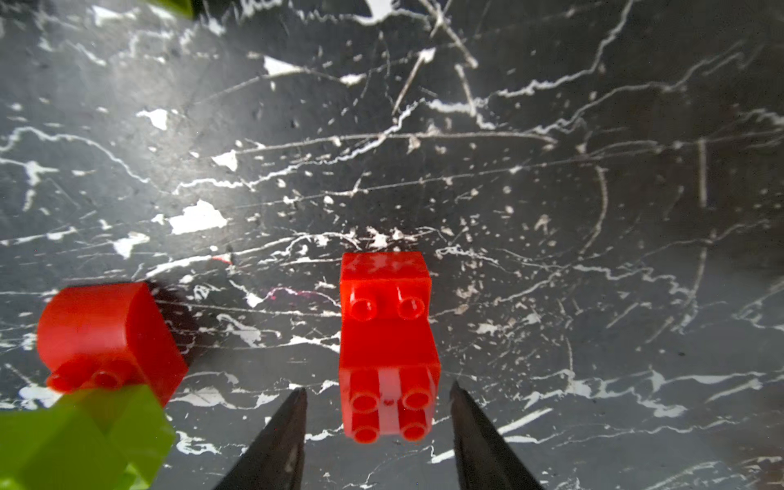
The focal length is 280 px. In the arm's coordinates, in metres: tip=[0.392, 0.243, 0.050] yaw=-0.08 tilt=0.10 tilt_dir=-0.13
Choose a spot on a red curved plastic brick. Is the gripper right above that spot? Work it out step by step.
Red curved plastic brick: at (390, 364)
Where the gripper would land: (382, 405)
Offset right in the picture: about 0.002 m
Offset up in the picture: about 0.020 m
Picture right, in the arm's axes = (cos(yaw), sin(yaw)) = (cos(-0.08), sin(-0.08)) = (0.997, -0.080)
Picture up, in the arm's axes = (-sin(yaw), cos(yaw)) = (0.080, 0.997)
Move = offset right * picture right + offset up * picture up = 0.002 * (0.997, -0.080) + 0.020 * (0.080, 0.997) = (0.004, 0.020) m
Target = tip + move = (0.392, 0.243) + (0.004, 0.020) = (0.396, 0.263) m
Distance to move = sqrt(0.004^2 + 0.020^2) = 0.02040 m
Lined up (within 0.02 m)? 0.02040 >= 0.02, so no
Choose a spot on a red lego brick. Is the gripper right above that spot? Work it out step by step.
Red lego brick: at (107, 346)
Where the gripper would land: (382, 405)
Offset right in the picture: about -0.097 m
Offset up in the picture: about 0.014 m
Picture right, in the arm's axes = (cos(yaw), sin(yaw)) = (cos(-0.08), sin(-0.08)) = (0.997, -0.080)
Picture up, in the arm's axes = (-sin(yaw), cos(yaw)) = (0.080, 0.997)
Move = offset right * picture right + offset up * picture up = -0.097 * (0.997, -0.080) + 0.014 * (0.080, 0.997) = (-0.096, 0.022) m
Target = tip + move = (0.392, 0.243) + (-0.096, 0.022) = (0.296, 0.265) m
Distance to move = sqrt((-0.096)^2 + 0.022^2) = 0.098 m
Lined up (within 0.02 m)? 0.098 >= 0.02, so no
